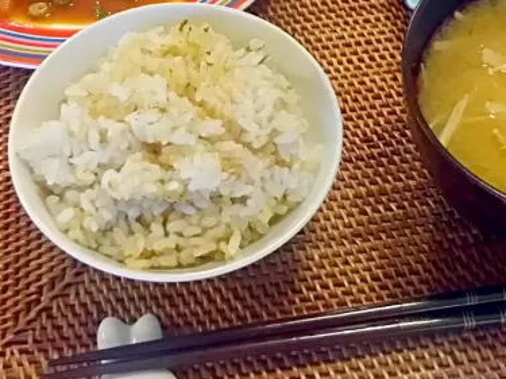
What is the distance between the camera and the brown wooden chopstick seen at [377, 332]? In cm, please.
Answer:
44.5 centimeters.
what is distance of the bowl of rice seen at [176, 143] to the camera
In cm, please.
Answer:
Roughly 43.1 centimeters from the viewpoint.
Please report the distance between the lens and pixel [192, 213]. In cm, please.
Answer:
Roughly 43.4 centimeters from the viewpoint.
